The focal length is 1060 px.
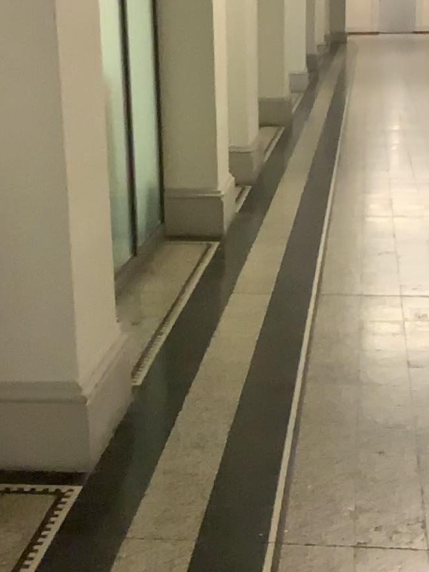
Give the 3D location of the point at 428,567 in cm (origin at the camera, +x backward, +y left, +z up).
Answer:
(-278, -56, -74)

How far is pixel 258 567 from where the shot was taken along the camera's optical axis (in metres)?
2.81

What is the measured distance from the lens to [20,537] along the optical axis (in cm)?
301

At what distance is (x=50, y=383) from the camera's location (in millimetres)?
3391

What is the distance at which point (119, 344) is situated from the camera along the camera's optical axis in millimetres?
4520

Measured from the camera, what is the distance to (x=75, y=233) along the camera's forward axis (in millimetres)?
3272

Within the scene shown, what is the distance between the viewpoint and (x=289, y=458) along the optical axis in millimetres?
3451

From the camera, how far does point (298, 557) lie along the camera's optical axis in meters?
2.86

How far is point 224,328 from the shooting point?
4757 mm

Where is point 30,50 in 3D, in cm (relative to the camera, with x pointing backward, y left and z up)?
(-311, 54, 69)

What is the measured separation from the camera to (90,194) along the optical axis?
3.34 m
